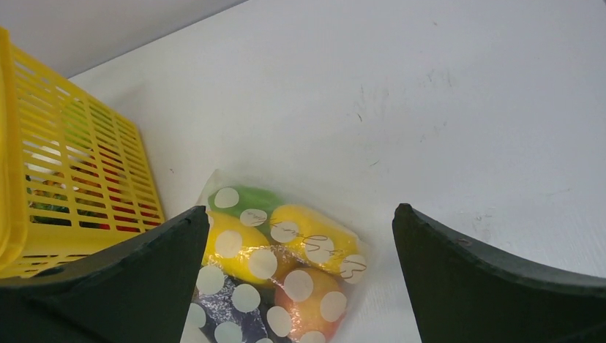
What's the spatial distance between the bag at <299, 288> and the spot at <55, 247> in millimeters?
242
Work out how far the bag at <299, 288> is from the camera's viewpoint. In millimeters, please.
312
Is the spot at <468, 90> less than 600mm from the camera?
yes
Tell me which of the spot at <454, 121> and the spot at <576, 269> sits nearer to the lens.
spot at <576, 269>
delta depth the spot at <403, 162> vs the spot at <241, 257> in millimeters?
69
